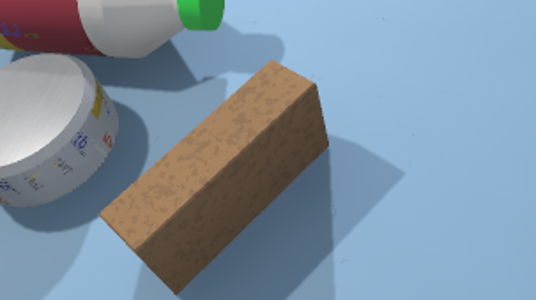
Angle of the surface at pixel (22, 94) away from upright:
90 deg
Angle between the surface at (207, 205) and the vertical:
0 deg
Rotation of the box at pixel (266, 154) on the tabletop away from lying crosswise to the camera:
45 deg
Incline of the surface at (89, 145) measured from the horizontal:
90 deg
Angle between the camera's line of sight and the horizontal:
51 deg
